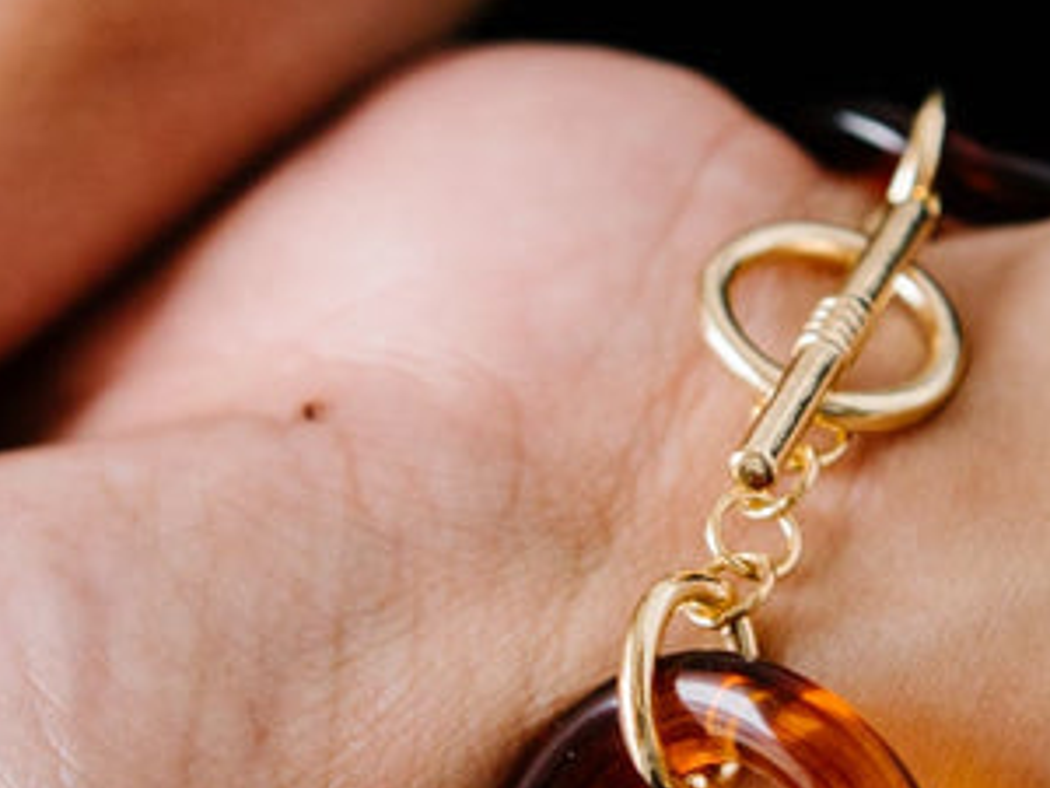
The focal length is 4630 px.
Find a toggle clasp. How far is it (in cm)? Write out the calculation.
Location: (796, 418)
Edges: (638, 772), (939, 99)
Apparent size = √((939 − 638)² + (772 − 99)²) = 737 px
True size ≈ 3.9 cm
Depth = focal length × true size / apparent size = 4630 × 3.9 / 737 = 24.5 cm
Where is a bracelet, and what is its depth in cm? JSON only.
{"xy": [680, 726], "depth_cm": 23.4}
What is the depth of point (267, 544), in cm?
24.3
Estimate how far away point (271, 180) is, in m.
0.273
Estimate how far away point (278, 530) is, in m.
0.244
